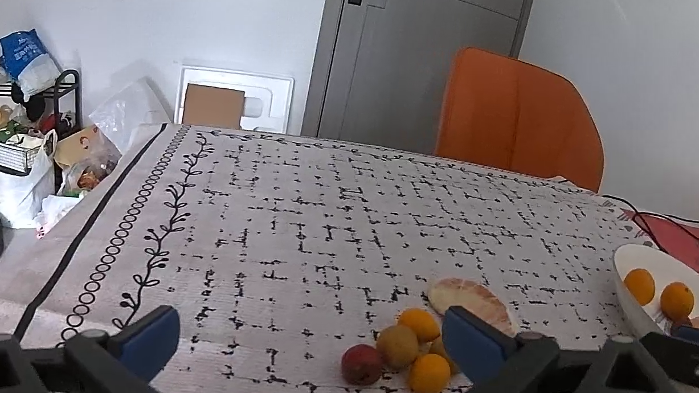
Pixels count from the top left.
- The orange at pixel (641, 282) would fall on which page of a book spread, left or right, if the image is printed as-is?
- Right
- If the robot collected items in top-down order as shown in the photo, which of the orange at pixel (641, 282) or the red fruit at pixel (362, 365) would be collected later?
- The red fruit
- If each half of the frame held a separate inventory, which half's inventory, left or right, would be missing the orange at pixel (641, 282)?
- Left
